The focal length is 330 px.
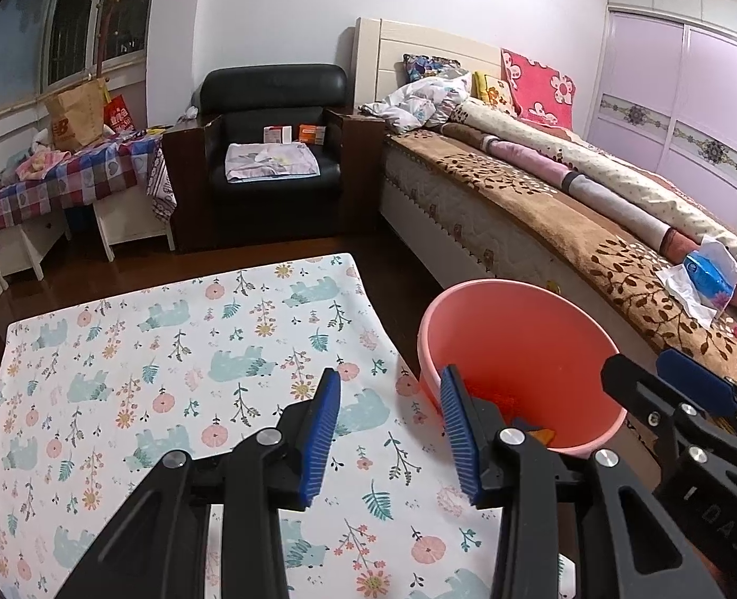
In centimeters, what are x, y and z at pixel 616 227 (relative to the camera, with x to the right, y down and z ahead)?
(59.0, -17.1, 60.0)

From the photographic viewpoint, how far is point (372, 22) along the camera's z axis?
4.313ft

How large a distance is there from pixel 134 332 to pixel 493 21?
248.4cm

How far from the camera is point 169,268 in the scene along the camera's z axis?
1.175m

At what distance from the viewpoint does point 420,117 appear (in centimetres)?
122.9

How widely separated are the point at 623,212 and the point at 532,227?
0.954 feet

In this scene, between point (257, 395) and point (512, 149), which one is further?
point (512, 149)

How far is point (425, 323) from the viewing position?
0.287 m

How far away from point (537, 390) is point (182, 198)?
1302mm

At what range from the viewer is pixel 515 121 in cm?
99.8

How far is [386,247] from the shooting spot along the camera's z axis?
1.418m

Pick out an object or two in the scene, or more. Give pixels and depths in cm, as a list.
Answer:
- black armchair (274, 205): 123.2 cm
- flowered counter (176, 345): 28.6 cm

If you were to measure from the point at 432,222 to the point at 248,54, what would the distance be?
143.2 cm

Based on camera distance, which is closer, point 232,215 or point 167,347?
point 167,347

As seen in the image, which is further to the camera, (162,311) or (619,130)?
(619,130)

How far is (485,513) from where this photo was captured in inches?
7.02

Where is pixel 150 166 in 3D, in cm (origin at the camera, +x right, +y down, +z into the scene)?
(-85.7, -50.4, 98.2)

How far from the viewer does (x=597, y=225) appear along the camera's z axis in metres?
0.584
